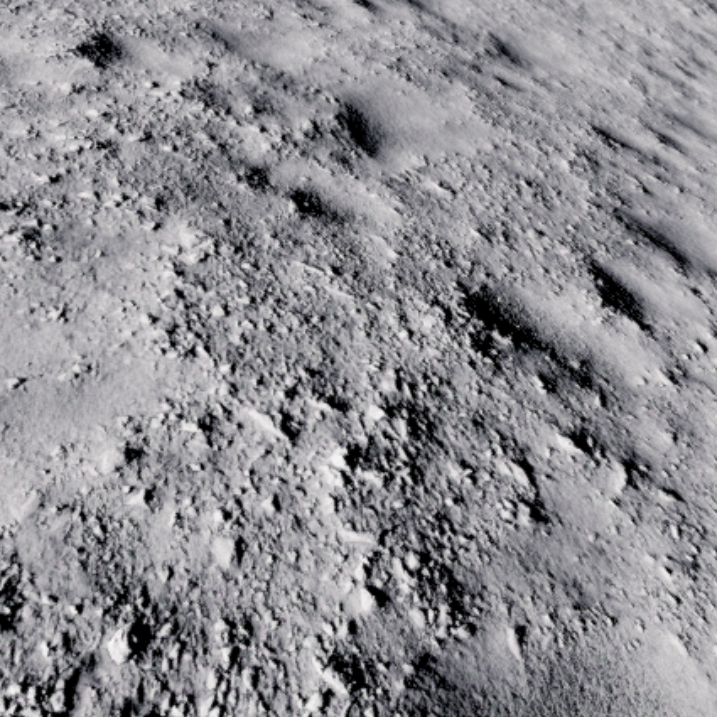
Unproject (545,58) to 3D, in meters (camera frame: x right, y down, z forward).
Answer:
(2.64, -4.12, 7.67)

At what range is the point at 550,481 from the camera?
2.13 metres

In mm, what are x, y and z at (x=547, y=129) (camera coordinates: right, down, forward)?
(1931, -2283, 5502)

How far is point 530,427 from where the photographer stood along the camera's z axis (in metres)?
2.35

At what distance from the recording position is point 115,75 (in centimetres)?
419

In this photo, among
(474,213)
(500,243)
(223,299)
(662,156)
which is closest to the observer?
(223,299)

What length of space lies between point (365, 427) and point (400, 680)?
0.95 meters

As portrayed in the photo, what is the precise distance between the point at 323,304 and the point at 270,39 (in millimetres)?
3898

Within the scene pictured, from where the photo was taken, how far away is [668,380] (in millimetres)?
2827

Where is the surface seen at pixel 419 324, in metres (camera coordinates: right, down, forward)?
(0.32, -0.16, 2.75)

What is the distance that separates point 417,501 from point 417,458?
0.21m

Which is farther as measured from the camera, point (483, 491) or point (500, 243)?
point (500, 243)

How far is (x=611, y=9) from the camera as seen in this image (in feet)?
36.3

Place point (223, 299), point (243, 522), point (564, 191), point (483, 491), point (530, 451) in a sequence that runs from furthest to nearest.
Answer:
point (564, 191) > point (223, 299) > point (530, 451) > point (483, 491) > point (243, 522)

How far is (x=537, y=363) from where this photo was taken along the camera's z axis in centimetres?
271

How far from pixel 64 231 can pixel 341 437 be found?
168 cm

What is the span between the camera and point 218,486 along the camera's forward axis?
1856mm

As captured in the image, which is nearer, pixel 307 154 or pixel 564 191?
pixel 307 154

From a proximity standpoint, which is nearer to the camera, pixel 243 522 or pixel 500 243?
pixel 243 522

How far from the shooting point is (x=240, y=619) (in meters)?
1.54

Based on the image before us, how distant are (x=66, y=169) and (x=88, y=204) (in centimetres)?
36

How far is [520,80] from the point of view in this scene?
6573 millimetres

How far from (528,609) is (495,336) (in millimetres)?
1477
